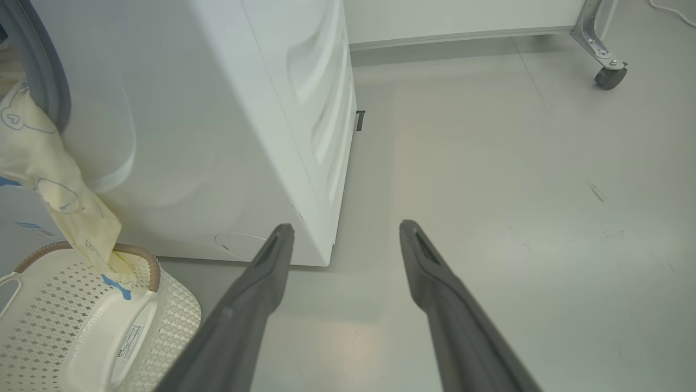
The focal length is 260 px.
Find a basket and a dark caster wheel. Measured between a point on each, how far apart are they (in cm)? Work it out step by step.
Basket: pixel (156, 275), depth ≈ 33.1 cm
Dark caster wheel: pixel (608, 78), depth ≈ 59.0 cm
Difference across the image ≈ 93.4 cm
Depth difference = 59.0 − 33.1 = 25.9 cm
Distance = √(difference across the image² + depth difference²) = √(93.4² + 25.9²) = 96.9 cm
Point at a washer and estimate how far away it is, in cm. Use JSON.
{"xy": [218, 109], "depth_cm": 19.5}
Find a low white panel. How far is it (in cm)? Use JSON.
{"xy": [463, 17], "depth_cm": 63.6}
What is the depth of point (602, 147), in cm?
52.1
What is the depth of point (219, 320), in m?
0.063
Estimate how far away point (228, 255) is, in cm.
44.4
